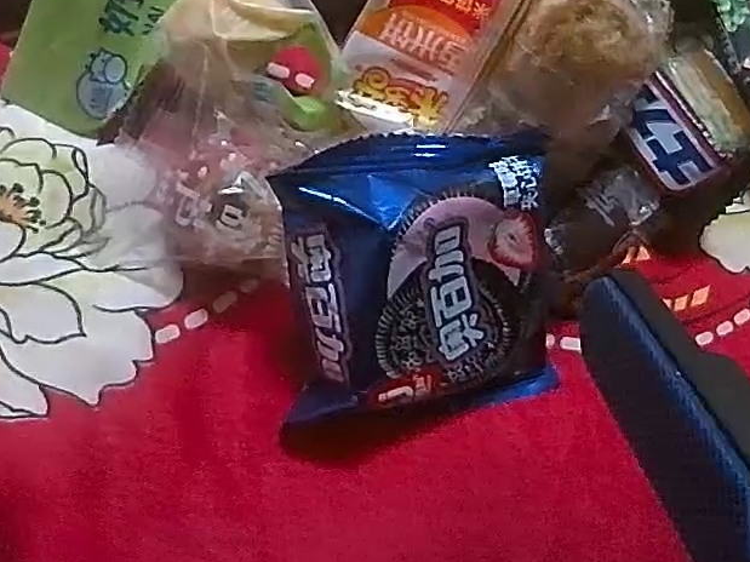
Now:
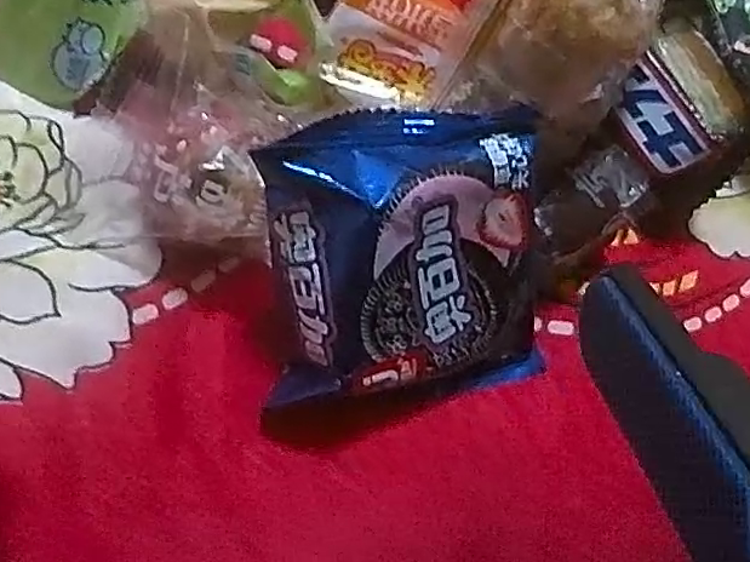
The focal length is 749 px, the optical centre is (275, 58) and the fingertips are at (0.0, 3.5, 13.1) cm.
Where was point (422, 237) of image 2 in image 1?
[435, 257]
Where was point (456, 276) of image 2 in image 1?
[468, 295]
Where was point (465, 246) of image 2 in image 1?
[477, 265]
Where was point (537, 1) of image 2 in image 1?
[544, 28]
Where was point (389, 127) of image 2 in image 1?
[402, 152]
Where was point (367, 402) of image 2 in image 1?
[384, 418]
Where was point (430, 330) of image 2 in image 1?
[443, 347]
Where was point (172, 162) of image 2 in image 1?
[193, 188]
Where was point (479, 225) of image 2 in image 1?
[490, 245]
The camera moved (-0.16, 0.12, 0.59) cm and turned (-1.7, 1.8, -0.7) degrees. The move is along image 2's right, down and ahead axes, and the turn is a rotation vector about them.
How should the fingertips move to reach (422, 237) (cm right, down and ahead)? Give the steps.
In image 1: (435, 257)
Lens distortion: too large to triangulate
Depth ≈ 14.5 cm
Right of the camera = (x - centre x) * depth / focal length = (422 - 275) * 14.5 / 749 = 2.8 cm
Down from the camera = (y - centre y) * depth / focal length = (237 - 58) * 14.5 / 749 = 3.5 cm
Offset = (right, down, depth) - fingertips = (2.8, 3.5, 14.5) - (0.0, 3.5, 13.1) = (2.8, 0.0, 1.4) cm
Would the fingertips close on that exact spot? maybe
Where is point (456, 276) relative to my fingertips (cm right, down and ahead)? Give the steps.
In image 1: (468, 295)
Lens distortion: too large to triangulate
Depth ≈ 15.0 cm
Right of the camera ≈ 3.8 cm
Down from the camera ≈ 4.6 cm
Offset = (right, down, depth) - fingertips = (3.8, 4.6, 15.0) - (0.0, 3.5, 13.1) = (3.8, 1.1, 1.9) cm
Would the fingertips close on that exact spot? no
